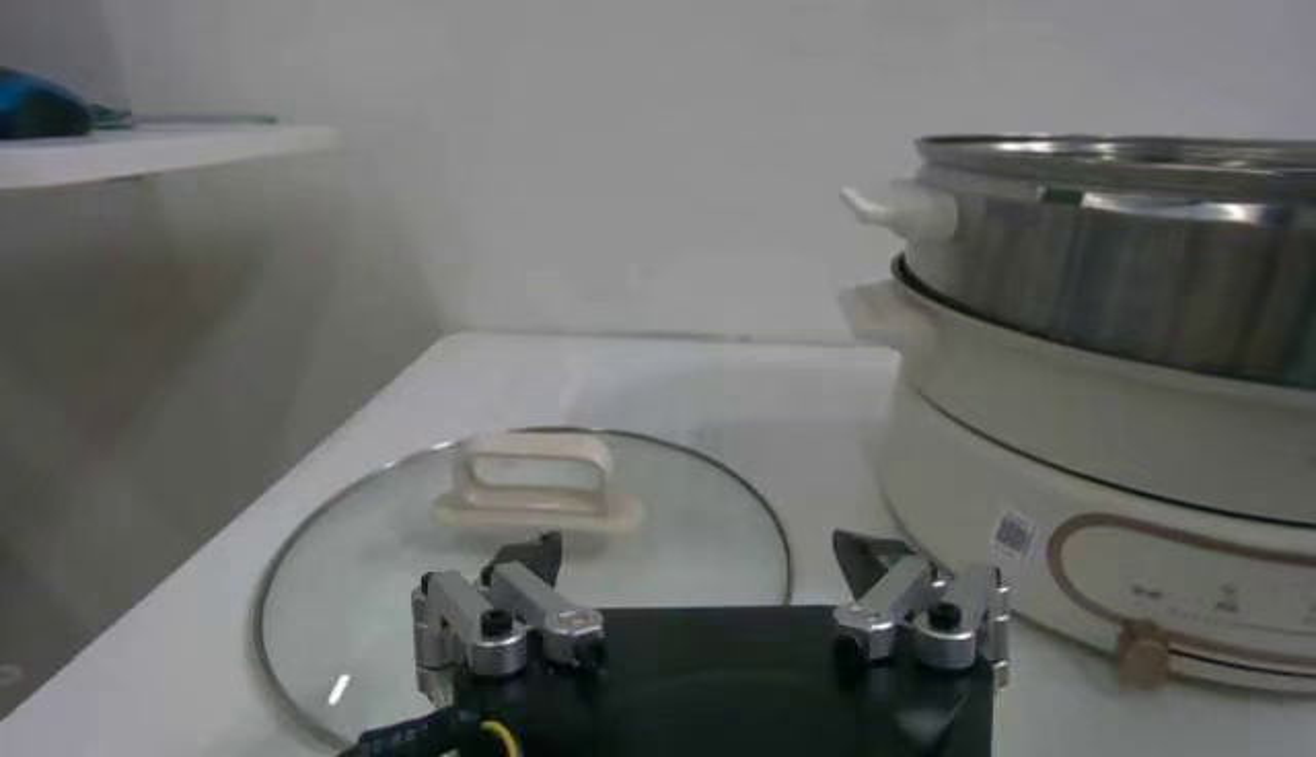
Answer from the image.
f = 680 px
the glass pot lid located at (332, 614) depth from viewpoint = 337 millimeters
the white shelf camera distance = 376 millimeters
